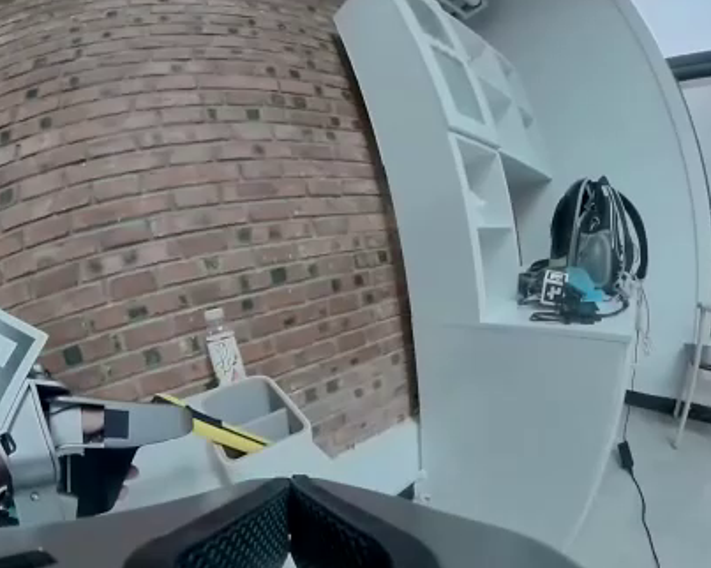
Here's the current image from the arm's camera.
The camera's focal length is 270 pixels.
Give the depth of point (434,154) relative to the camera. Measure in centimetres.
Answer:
72 centimetres
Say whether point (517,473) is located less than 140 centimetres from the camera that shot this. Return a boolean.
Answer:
True
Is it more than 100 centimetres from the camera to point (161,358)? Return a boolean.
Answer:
False
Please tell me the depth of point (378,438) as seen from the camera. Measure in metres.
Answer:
0.85 metres
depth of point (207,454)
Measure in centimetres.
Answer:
27 centimetres
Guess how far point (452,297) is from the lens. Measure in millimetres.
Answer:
753 millimetres
